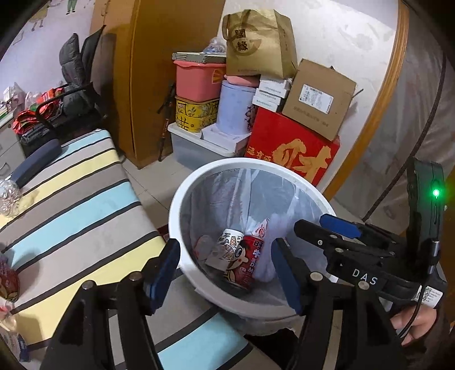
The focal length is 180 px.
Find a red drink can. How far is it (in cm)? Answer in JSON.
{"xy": [241, 269], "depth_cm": 24.1}
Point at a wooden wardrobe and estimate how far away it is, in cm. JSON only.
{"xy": [133, 73], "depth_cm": 54.5}
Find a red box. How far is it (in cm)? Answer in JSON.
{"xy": [278, 139], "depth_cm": 72.0}
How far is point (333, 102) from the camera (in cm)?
48.1
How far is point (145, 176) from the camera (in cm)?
93.4
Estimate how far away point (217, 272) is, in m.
0.278
